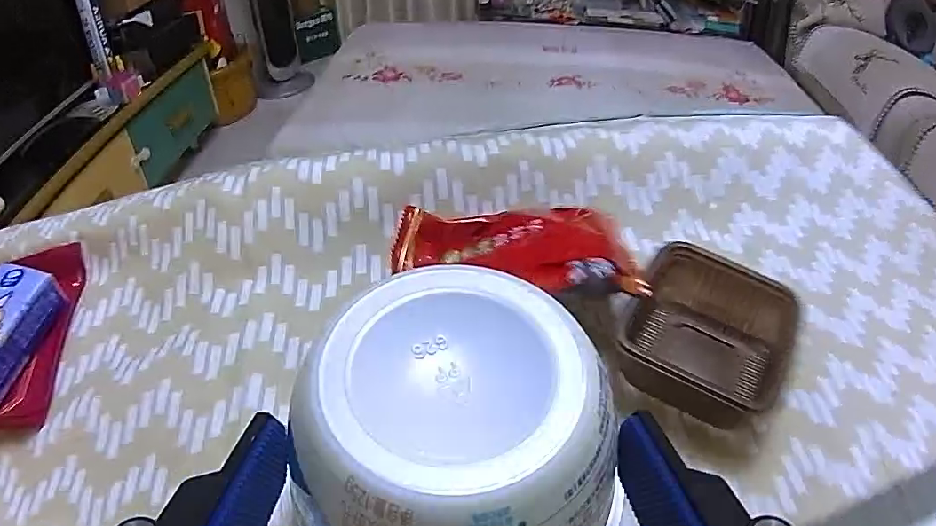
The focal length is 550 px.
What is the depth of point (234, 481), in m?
0.082
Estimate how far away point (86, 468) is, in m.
0.180
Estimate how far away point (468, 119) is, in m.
1.483
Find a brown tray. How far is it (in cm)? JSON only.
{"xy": [713, 337], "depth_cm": 21.1}
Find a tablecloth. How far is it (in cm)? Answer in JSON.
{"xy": [238, 288], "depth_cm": 24.5}
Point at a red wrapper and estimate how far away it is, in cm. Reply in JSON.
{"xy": [513, 248], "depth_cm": 22.0}
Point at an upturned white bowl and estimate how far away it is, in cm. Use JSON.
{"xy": [456, 457], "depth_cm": 9.0}
